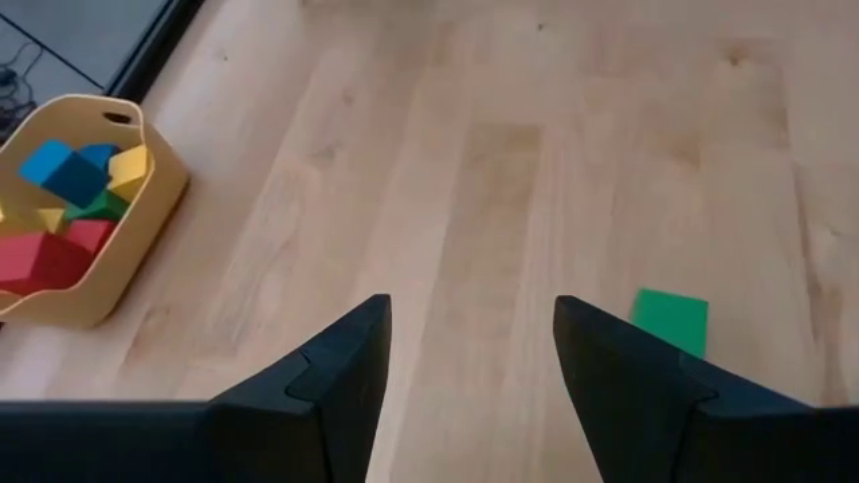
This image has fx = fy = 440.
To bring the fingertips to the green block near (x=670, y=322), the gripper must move 9.9 centimeters right, 4.6 centimeters down and 7.8 centimeters forward.
